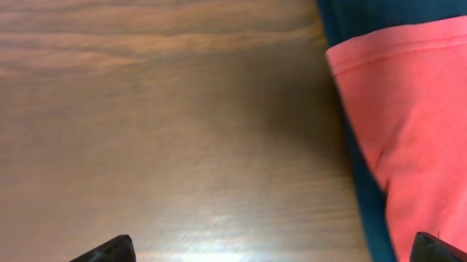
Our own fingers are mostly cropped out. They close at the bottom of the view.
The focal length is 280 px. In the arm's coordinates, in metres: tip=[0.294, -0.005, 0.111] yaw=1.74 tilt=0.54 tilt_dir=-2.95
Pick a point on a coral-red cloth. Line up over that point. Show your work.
Coral-red cloth: at (443, 80)
Going straight down, the gripper lands at: (272, 217)
Offset right in the image ~ 0.121 m
Offset up in the image ~ 0.100 m
Image right, in the arm's axes = (cos(yaw), sin(yaw)) = (cos(1.74), sin(1.74)) = (-0.168, 0.986)
Image up, in the arm's axes = (-sin(yaw), cos(yaw)) = (-0.986, -0.168)
Move = offset right * image right + offset up * image up = 0.121 * (-0.168, 0.986) + 0.100 * (-0.986, -0.168) = (-0.119, 0.103) m
Target = tip + move = (0.294, -0.005) + (-0.119, 0.103) = (0.175, 0.098) m
Distance to move = sqrt((-0.119)**2 + 0.103**2) = 0.157 m
Lined up before the move (within 0.02 m)? 0.157 >= 0.02, so no
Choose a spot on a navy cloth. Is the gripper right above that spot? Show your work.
Navy cloth: at (354, 17)
Going straight down, the gripper lands at: (272, 217)
Offset right in the image ~ 0.060 m
Offset up in the image ~ 0.148 m
Image right, in the arm's axes = (cos(yaw), sin(yaw)) = (cos(1.74), sin(1.74)) = (-0.168, 0.986)
Image up, in the arm's axes = (-sin(yaw), cos(yaw)) = (-0.986, -0.168)
Move = offset right * image right + offset up * image up = 0.060 * (-0.168, 0.986) + 0.148 * (-0.986, -0.168) = (-0.156, 0.034) m
Target = tip + move = (0.294, -0.005) + (-0.156, 0.034) = (0.138, 0.029) m
Distance to move = sqrt((-0.156)**2 + 0.034**2) = 0.160 m
Lined up (within 0.02 m)? 0.160 >= 0.02, so no
